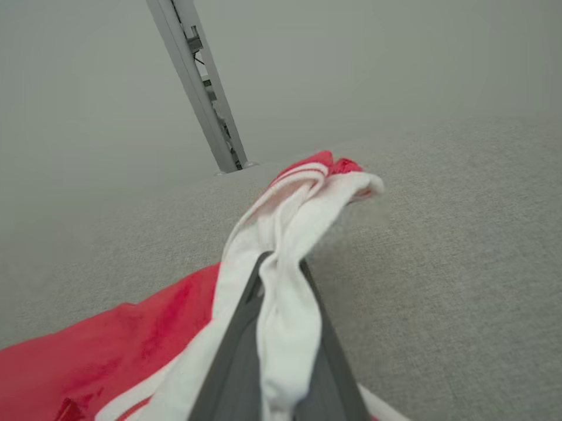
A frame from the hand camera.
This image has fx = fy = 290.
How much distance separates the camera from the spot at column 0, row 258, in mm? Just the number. 316
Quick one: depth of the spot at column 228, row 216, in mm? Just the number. 264
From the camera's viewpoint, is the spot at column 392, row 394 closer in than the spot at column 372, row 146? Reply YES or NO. YES
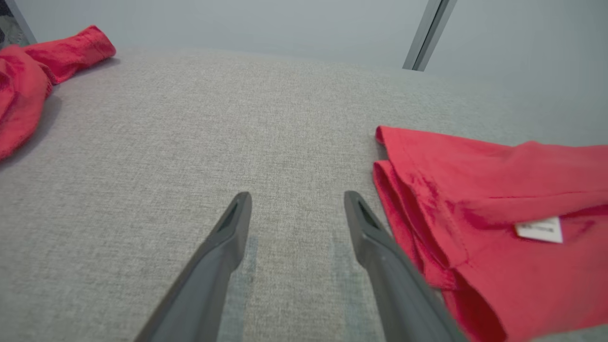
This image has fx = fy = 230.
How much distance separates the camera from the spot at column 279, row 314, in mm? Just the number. 104
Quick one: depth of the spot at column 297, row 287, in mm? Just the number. 111
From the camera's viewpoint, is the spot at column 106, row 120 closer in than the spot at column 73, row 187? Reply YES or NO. NO
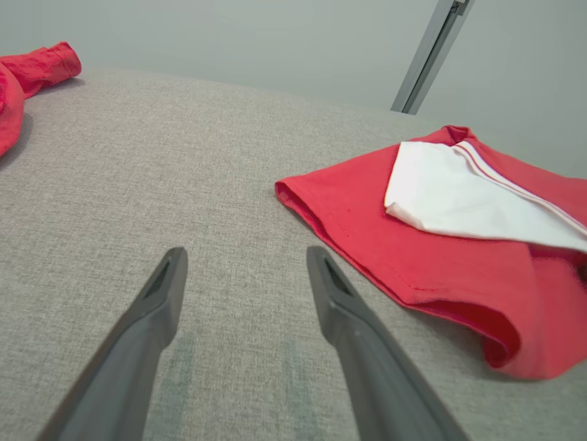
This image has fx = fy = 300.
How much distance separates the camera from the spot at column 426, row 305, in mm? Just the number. 159
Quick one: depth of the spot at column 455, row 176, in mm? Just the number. 254
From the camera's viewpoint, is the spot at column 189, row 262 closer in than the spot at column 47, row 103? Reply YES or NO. YES
